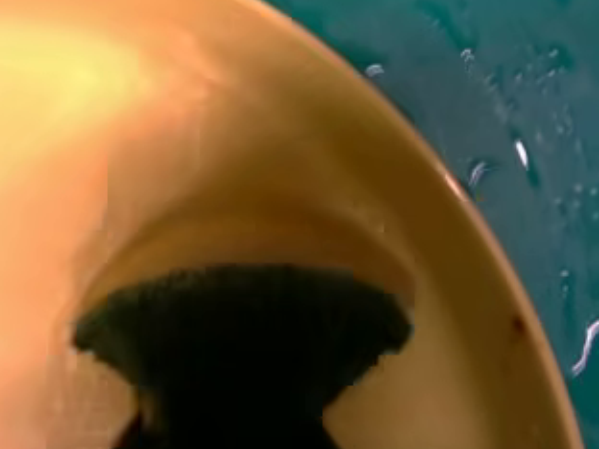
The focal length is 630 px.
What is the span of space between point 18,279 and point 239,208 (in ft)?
0.13

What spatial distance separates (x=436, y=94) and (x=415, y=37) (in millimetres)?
10

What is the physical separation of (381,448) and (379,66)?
62 millimetres

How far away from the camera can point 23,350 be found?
10.3 cm

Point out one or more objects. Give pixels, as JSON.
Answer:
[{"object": "dark sponge", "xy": [240, 332]}]

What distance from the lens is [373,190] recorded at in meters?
0.10

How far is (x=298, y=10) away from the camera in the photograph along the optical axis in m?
0.11

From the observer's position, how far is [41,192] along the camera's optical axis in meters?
0.10

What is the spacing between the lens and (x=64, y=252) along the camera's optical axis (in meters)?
0.10

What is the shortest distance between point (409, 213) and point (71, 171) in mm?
56

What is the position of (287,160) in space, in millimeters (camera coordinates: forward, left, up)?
(102, 2, 11)

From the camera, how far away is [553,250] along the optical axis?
0.11 meters

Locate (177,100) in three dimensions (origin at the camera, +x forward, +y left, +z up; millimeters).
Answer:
(101, 20, 21)

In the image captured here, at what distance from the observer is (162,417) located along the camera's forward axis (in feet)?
0.25

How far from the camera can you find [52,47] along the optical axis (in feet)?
0.33
